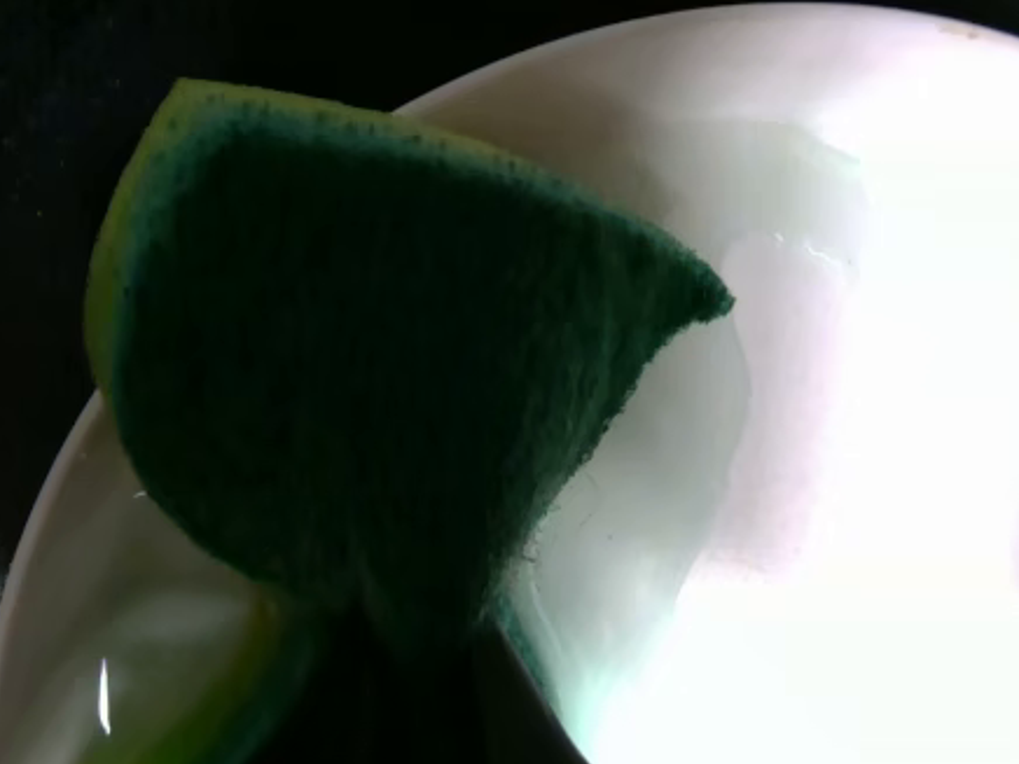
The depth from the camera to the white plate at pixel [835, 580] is 11.4 centimetres.
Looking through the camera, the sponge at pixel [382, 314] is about 8.6 centimetres away.
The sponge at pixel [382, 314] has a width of 6.5 centimetres.
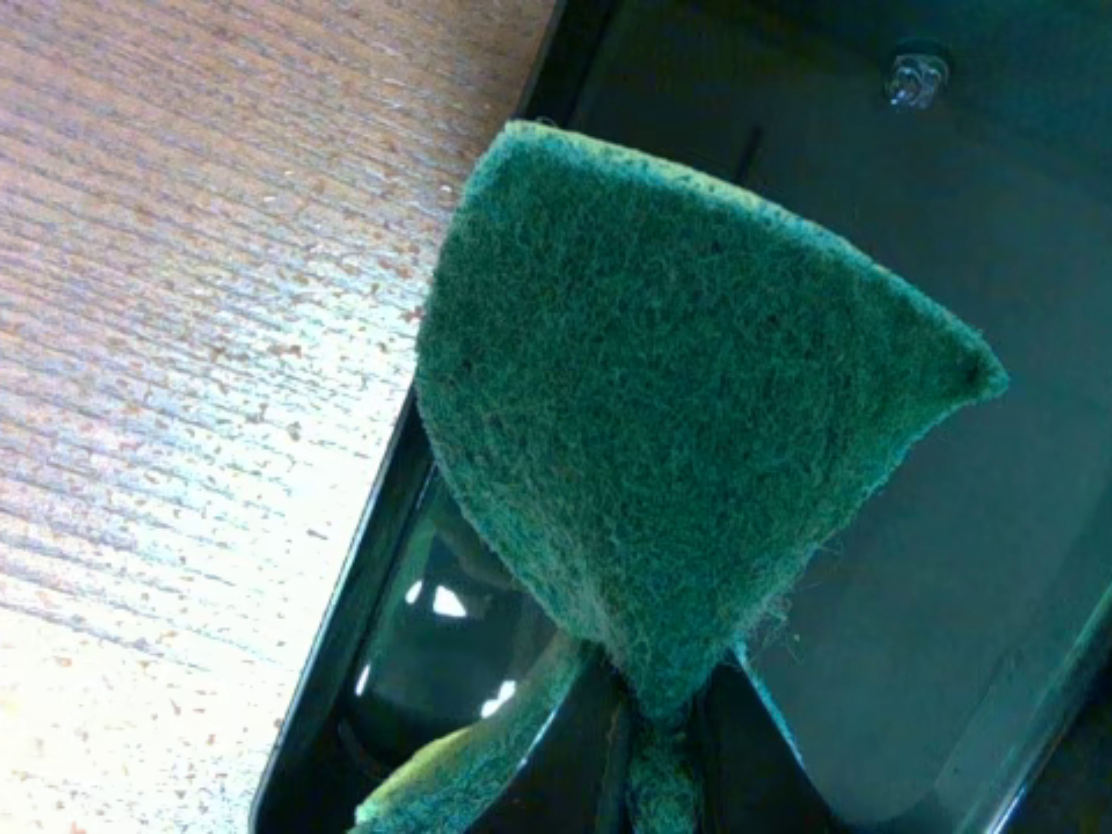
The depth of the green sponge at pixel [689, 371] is 8.3 centimetres.
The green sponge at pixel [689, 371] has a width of 5.8 centimetres.
